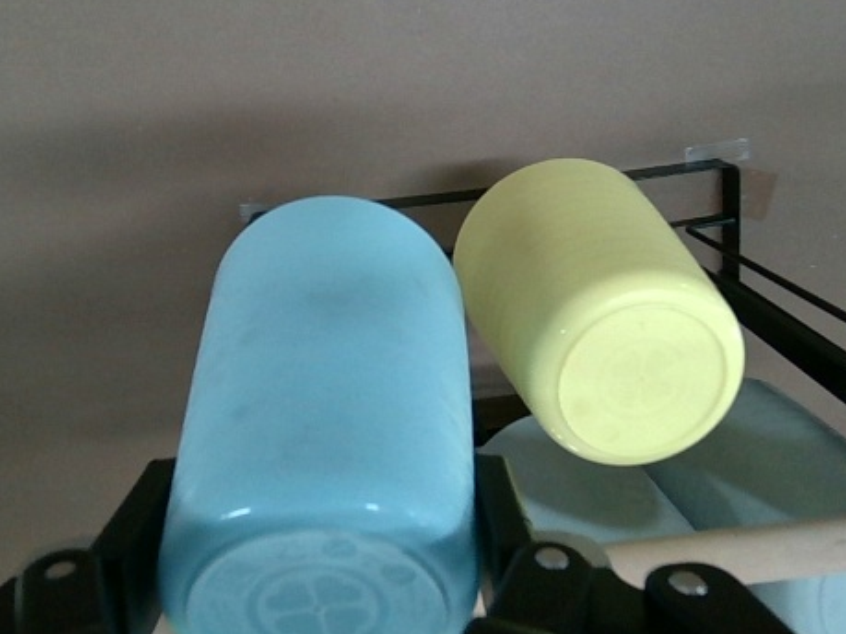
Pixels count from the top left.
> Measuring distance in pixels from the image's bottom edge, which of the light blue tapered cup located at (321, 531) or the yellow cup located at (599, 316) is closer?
The light blue tapered cup.
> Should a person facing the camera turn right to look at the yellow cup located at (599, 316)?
No.
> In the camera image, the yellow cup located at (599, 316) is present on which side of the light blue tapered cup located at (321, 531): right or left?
Right.
